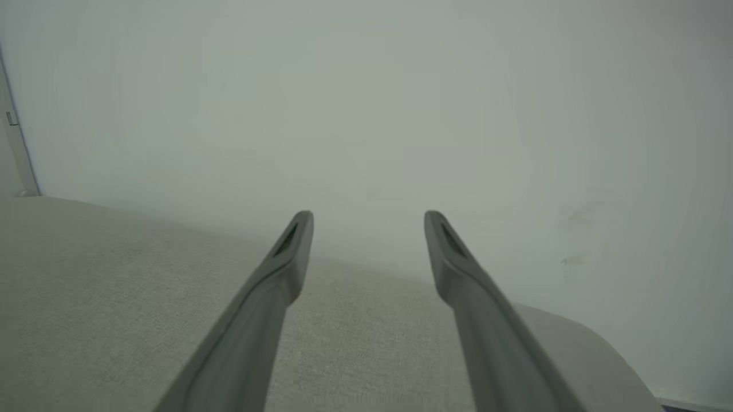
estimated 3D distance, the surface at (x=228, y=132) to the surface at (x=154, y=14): 274mm
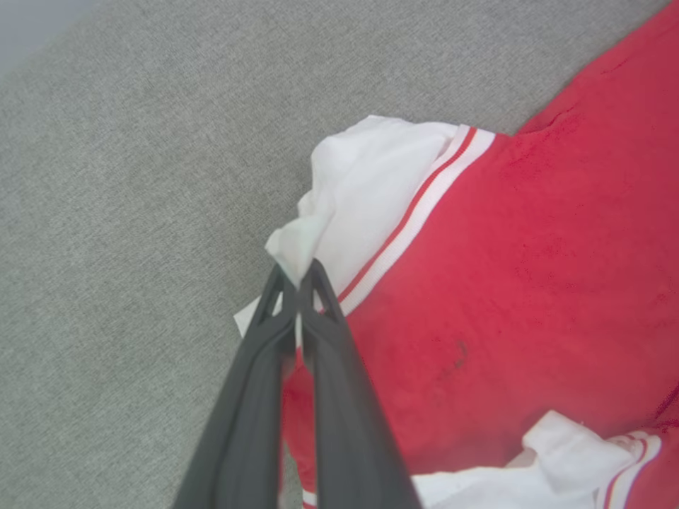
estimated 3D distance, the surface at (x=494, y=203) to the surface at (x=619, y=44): 134mm
